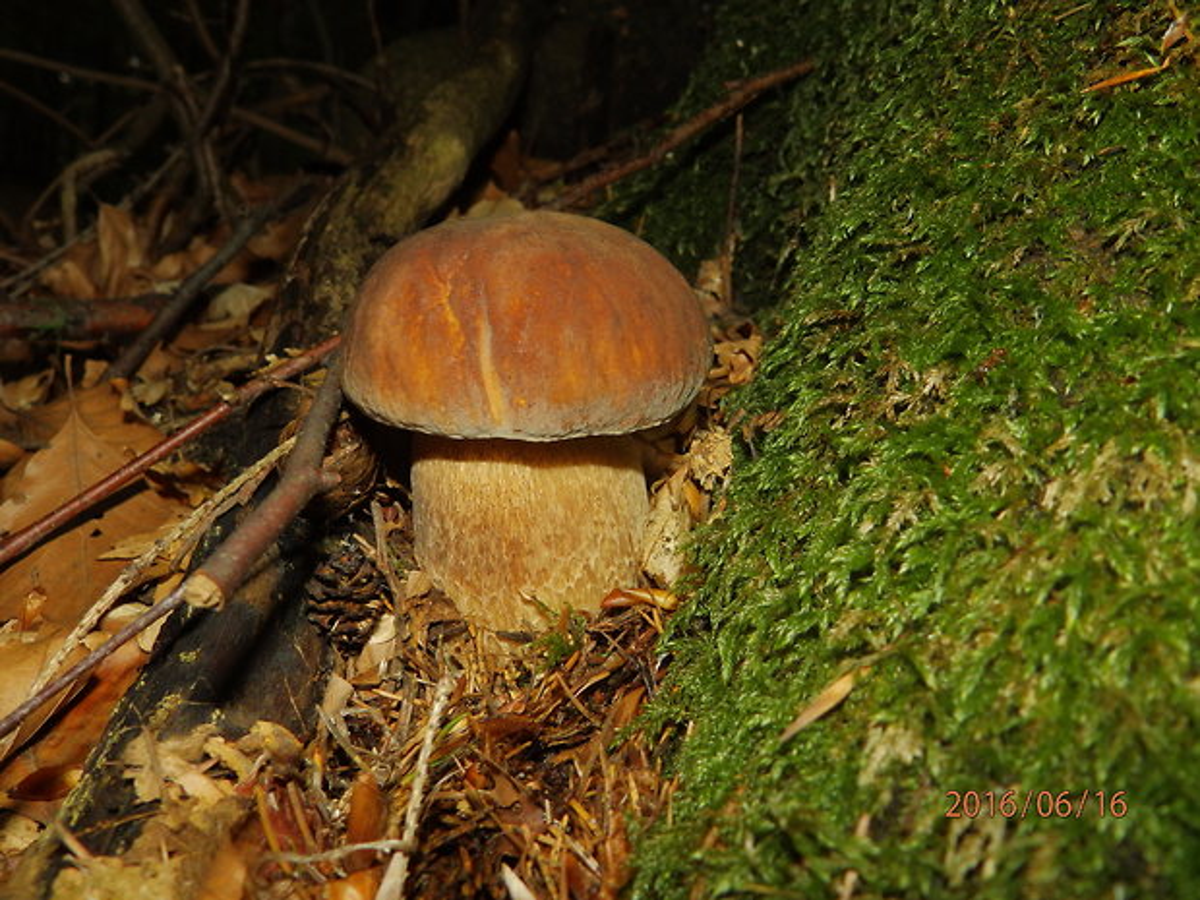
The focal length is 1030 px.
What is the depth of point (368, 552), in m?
0.277
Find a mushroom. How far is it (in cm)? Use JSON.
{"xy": [525, 401], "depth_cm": 22.9}
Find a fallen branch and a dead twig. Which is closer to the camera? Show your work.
Fallen branch: at (682, 134), depth ≈ 34.3 cm
Dead twig: at (159, 550), depth ≈ 23.8 cm
Depths: 23.8 < 34.3
Answer: dead twig
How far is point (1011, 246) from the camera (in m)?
0.218
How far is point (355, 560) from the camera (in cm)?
27.2
